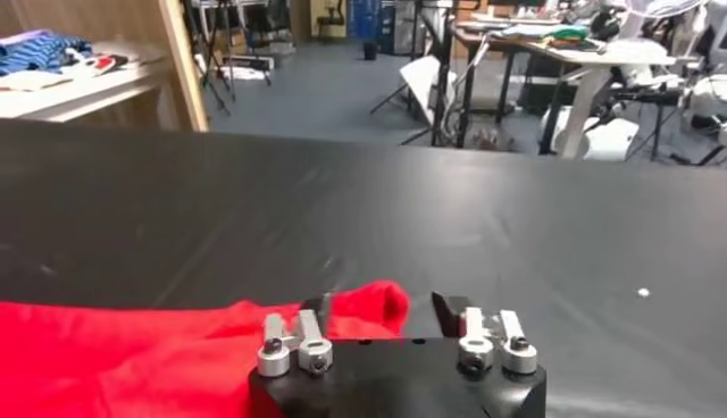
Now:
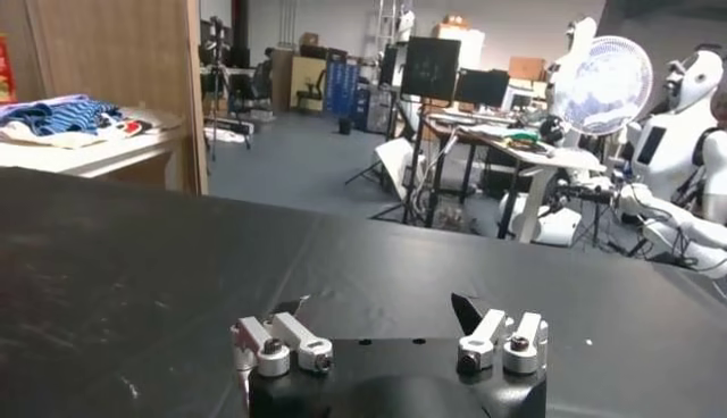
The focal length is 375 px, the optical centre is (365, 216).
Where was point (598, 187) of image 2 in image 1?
[663, 86]
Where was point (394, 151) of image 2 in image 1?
[422, 71]
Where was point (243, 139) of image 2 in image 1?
[263, 75]
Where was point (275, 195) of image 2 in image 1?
[298, 132]
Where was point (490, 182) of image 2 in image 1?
[531, 97]
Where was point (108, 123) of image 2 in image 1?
[75, 59]
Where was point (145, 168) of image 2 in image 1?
[133, 109]
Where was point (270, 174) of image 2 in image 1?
[292, 109]
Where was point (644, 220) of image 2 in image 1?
[721, 123]
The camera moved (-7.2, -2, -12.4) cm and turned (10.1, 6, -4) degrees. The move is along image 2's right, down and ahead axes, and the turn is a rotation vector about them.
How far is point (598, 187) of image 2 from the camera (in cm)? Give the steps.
Match in image 1: (663, 86)
Lens distortion: small
Without the rotation = (663, 86) rotated by (-10.1, -6, 4) degrees = (599, 180)
Parallax in y = 180 - 187 = -7 px, too small to triangulate
Depth ≈ 139.8 cm
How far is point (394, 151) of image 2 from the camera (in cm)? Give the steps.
Match in image 1: (422, 71)
Lens distortion: small
Without the rotation = (422, 71) rotated by (-10.1, -6, 4) degrees = (388, 147)
Parallax in x = 388 - 394 = -6 px, too small to triangulate
Depth ≈ 339.0 cm
